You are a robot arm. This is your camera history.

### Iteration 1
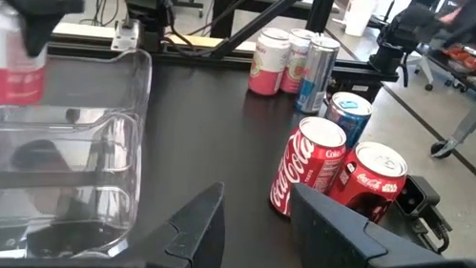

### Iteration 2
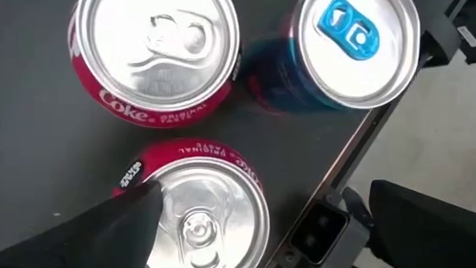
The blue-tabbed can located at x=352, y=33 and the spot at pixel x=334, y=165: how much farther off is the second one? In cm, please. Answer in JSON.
{"answer_cm": 13.8}
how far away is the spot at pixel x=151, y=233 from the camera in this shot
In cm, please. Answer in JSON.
{"answer_cm": 9.6}
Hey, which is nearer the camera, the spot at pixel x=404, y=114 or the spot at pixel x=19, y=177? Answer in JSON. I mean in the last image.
{"answer": "spot at pixel x=19, y=177"}
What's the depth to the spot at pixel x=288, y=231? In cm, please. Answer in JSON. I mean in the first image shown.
{"answer_cm": 38.3}
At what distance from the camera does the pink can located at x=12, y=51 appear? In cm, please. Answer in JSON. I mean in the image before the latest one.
{"answer_cm": 34.3}
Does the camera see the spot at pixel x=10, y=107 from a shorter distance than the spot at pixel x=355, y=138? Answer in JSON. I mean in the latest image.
{"answer": true}
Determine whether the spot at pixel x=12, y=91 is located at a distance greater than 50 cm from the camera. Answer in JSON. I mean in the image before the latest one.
{"answer": false}
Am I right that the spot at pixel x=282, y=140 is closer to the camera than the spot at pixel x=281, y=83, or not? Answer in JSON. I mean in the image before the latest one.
{"answer": true}
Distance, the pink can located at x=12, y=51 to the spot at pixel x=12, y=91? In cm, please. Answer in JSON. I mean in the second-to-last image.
{"answer_cm": 5.6}
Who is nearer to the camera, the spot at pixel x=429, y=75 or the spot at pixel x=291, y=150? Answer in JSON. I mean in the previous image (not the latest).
{"answer": "spot at pixel x=291, y=150"}
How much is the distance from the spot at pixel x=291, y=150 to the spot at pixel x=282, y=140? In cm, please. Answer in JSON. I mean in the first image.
{"answer_cm": 18.6}
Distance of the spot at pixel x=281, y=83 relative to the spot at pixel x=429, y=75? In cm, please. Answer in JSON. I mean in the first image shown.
{"answer_cm": 328.3}
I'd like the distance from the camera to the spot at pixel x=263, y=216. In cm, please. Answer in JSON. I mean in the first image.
{"answer_cm": 39.6}
